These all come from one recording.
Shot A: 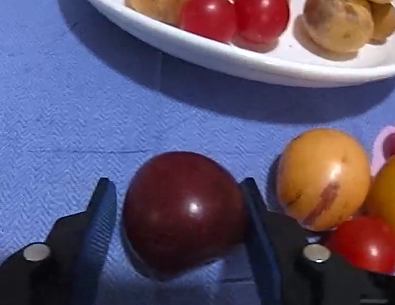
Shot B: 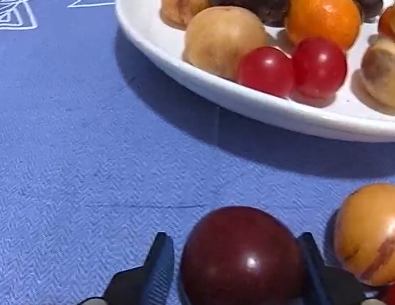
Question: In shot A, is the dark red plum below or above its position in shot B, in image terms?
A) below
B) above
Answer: B

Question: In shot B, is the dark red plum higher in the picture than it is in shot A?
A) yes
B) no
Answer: B

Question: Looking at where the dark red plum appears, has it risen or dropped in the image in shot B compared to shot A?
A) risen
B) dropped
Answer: B

